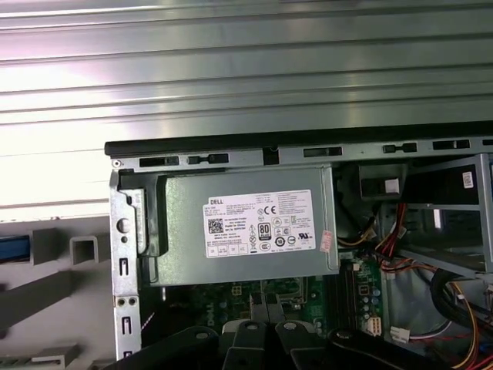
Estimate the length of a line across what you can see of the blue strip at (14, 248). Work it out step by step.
Actual size ≈ 2.3 cm
Edges: (13, 237), (16, 260)
Size in pixels = √((16 - 13)² + (260 - 237)²) = 23 px
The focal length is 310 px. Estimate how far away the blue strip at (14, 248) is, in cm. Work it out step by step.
Distance = focal length × actual size / size in pixels = 310 × 2.3 / 23 = 31.0 cm
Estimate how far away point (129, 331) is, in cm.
19.6
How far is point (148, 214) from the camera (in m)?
0.204
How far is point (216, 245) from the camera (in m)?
0.215
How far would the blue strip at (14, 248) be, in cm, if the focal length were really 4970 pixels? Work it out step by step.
Distance = focal length × actual size / size in pixels = 4970 × 2.3 / 23 = 497.0 cm
